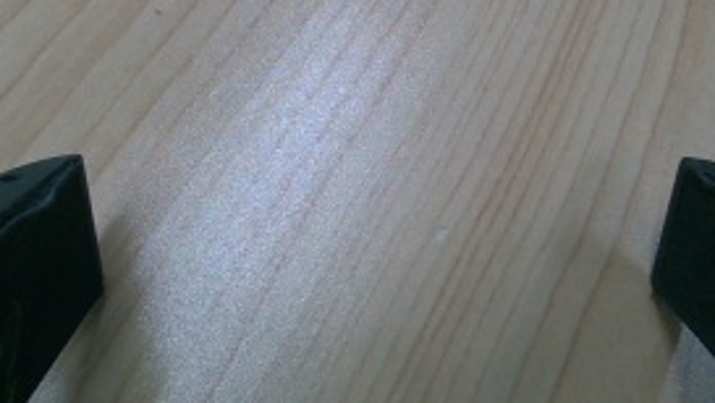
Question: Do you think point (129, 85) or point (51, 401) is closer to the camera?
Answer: point (51, 401)

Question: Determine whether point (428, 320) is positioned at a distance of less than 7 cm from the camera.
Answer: no

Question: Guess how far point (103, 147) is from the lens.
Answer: 10.2 cm

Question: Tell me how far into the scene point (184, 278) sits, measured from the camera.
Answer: 9.5 cm

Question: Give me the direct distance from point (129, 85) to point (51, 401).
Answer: 5.8 cm

